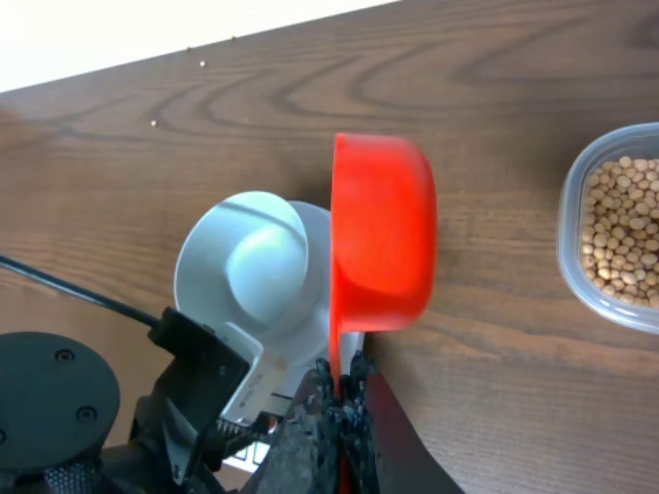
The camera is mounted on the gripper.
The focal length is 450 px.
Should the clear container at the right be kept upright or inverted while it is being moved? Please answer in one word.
Upright
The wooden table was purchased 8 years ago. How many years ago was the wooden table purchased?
8 years ago
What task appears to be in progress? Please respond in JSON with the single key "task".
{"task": "using a scoop to transfer dried legumes between containers"}
I'd like the distance from the camera to the bowl at pixel (246, 268).
Close to 379 mm.
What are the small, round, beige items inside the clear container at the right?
Dried beans or similar legumes
Which is farther from the spot the photo was taken from, the spot at pixel (633, 390) or the red scoop at pixel (383, 233)?
The spot at pixel (633, 390) sits farther back.
